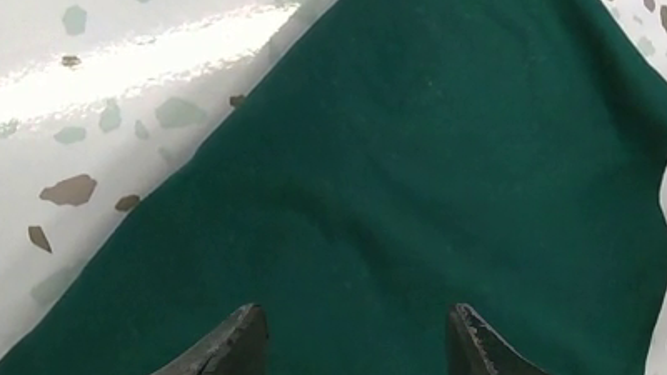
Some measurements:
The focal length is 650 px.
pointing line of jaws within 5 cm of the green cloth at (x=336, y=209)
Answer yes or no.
no
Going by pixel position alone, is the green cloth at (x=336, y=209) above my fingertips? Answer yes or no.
yes
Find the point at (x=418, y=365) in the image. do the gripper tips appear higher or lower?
higher
